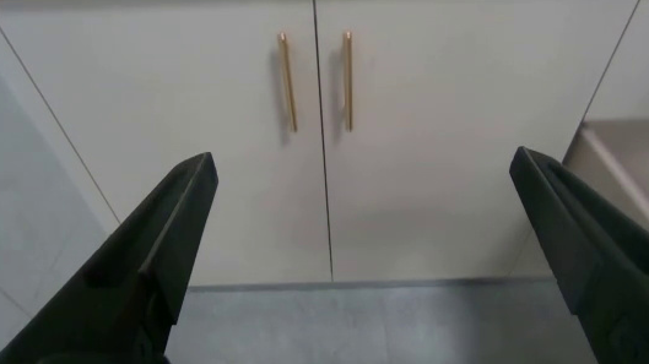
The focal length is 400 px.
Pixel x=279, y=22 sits 492 millimetres from the camera.
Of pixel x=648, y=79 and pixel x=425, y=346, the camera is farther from pixel x=425, y=346.
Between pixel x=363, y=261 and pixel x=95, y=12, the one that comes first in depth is pixel x=95, y=12.
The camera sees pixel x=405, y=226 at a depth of 773 millimetres.
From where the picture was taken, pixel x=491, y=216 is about 752 millimetres away.
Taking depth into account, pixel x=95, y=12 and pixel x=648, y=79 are 747 millimetres apart.
